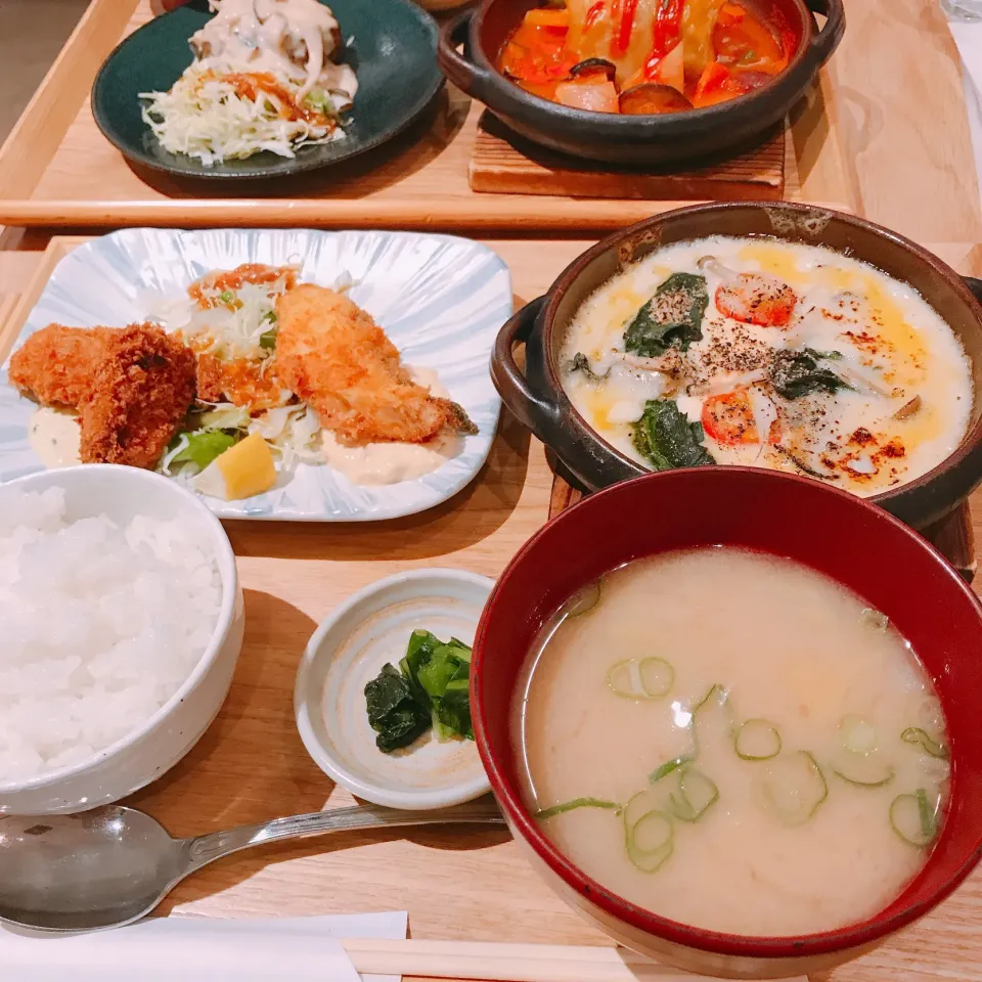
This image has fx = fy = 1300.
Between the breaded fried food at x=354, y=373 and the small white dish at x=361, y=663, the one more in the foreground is the small white dish.
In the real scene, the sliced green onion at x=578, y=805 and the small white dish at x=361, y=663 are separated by 4.3 inches, point to point.
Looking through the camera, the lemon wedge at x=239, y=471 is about 18.3 inches away.
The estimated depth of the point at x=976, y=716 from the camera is 13.2 inches.
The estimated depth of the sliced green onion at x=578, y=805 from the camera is 13.3 inches.
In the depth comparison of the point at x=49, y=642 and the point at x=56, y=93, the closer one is the point at x=49, y=642.
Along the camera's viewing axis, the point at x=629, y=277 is 18.8 inches out.
